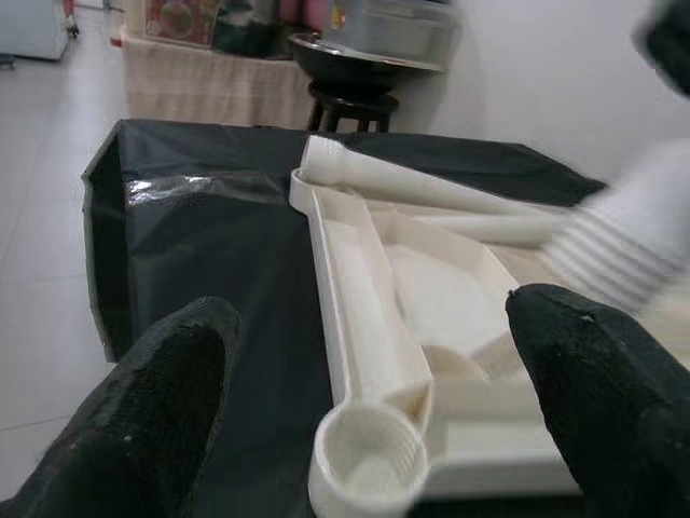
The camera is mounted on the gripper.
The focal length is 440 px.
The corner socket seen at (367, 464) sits 19.1 centimetres from the camera.
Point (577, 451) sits 7.4 centimetres from the camera.
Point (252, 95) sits 127.4 centimetres from the camera.
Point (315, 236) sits 36.9 centimetres from the camera.
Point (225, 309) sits 9.3 centimetres from the camera.
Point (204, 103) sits 123.8 centimetres from the camera.
